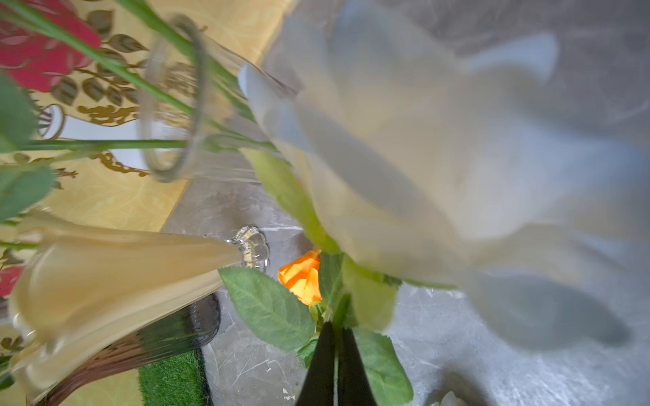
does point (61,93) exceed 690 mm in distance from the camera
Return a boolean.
false
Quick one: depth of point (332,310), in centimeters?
9.4 cm
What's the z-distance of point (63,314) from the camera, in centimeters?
17.6 cm
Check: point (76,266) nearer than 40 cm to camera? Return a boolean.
true
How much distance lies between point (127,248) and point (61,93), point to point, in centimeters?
26.9 cm
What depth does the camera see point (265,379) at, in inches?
14.2 in
